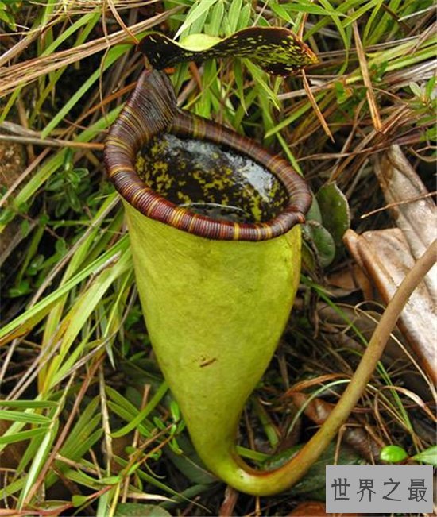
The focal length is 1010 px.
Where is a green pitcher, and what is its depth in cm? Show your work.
Position in the image: (206, 260)
Endpoints: (162, 73), (248, 492)
Size in the image = sqrt((248 - 162)^2 + (492 - 73)^2) = 428 px
Physical size: about 18.2 cm
Distance from the camera = focal length * physical size / size in the image = 1010 * 18.2 / 428 = 42.9 cm
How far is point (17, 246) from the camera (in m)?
0.51
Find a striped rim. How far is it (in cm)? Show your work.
Position in the image: (177, 122)
Endpoints: (117, 119), (293, 225)
Size in the image = sqrt((293 - 117)^2 + (225 - 119)^2) = 205 px
Physical size: about 8.6 cm
Distance from the camera = focal length * physical size / size in the image = 1010 * 8.6 / 205 = 42.4 cm
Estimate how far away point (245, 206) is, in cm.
47.1
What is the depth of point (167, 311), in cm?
42.6
